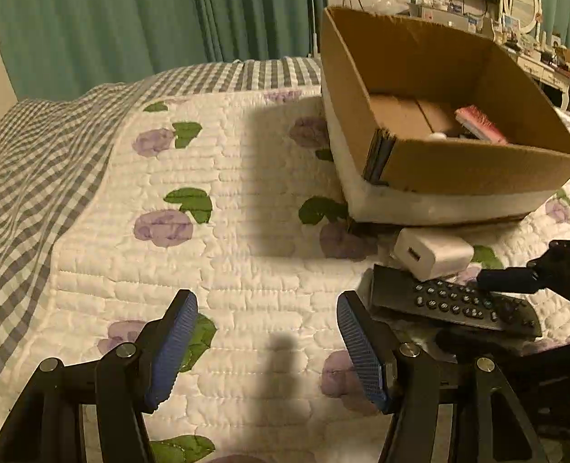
Checking the point at column 96, row 263 against the point at column 89, row 384, the farther from the camera turns out to be the point at column 96, row 263.
Checking the point at column 72, row 271 against the point at column 227, row 435, the farther from the camera turns out to be the point at column 72, row 271.
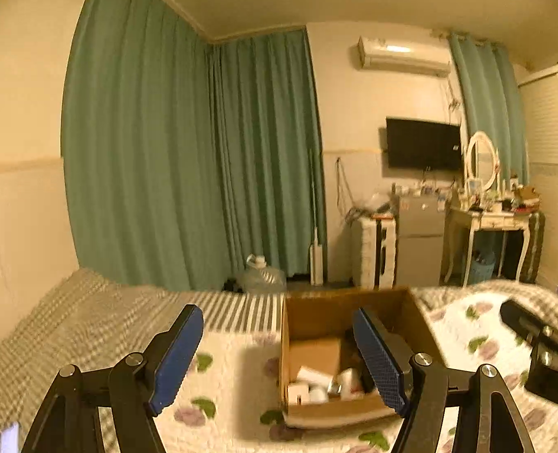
Checking the point at column 185, row 164 against the point at column 373, row 366, the farther from the camera turns out to be the point at column 185, row 164.
Checking the point at column 197, row 164 against the point at column 330, row 429, the farther from the camera turns out to be the point at column 197, row 164.
